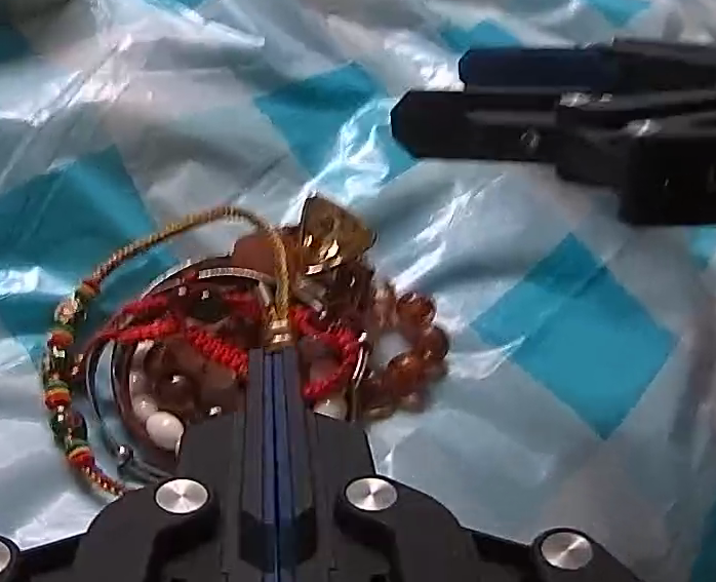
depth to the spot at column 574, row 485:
16.3cm
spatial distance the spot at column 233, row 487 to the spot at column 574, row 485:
11.1cm
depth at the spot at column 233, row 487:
8.8cm
